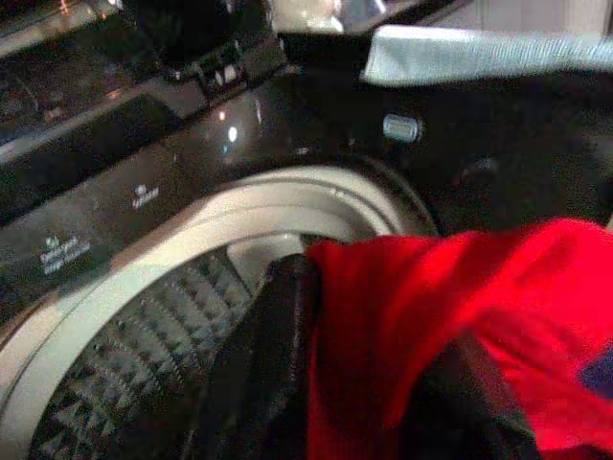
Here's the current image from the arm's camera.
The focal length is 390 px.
### Need the farther of the point at column 368, row 353 and the grey drum seen at column 124, row 335 from the camera. Tell me briefly.
The grey drum seen at column 124, row 335 is further.

### When you look at this photo, can you tell me which of the two, the point at column 148, row 182 or the point at column 223, row 318, is positioned farther away from the camera that took it? Tell me briefly.
It's the point at column 223, row 318.

### Relative to the camera, is the point at column 152, row 244 farther off than the point at column 442, row 297?
yes

### Report the depth value at the black top-loading washing machine seen at column 144, row 200. Measure in centimeters. Tell me briefly.
37.8 cm.

### Tell me how far it is between the black top-loading washing machine seen at column 144, row 200 and the point at column 442, row 297. Measure in centimeters. Tell me briefly.
The distance is about 36.7 cm.

### For this image, determine the depth of the point at column 107, row 229. Measure in centimeters. Tell me briefly.
About 37.1 cm from the camera.

